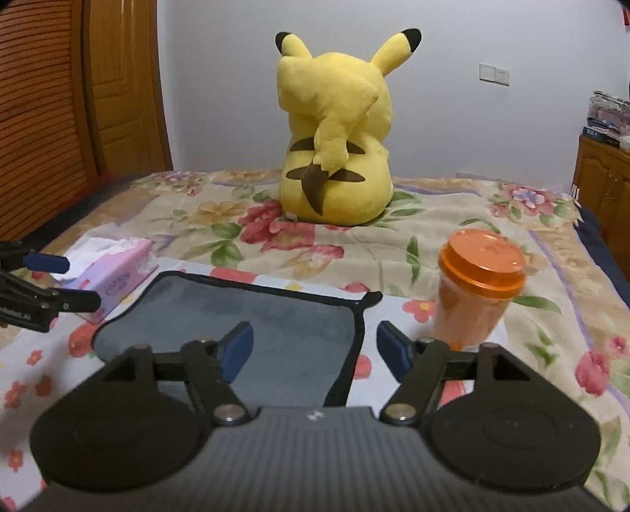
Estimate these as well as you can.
**Question:** Tell me how far into the scene point 219,193 sits, measured from the camera. Tell me briefly.
**Answer:** Roughly 77.8cm.

**Question:** What is the depth value of point 541,209? Tell me briefly.
**Answer:** Its depth is about 60.7cm.

**Question:** Checking: how far is point 219,193 from point 541,209? Tell me briefly.
**Answer:** 89.8cm

**Question:** Report the depth value at point 395,193. Tell me briefly.
**Answer:** Roughly 70.2cm.

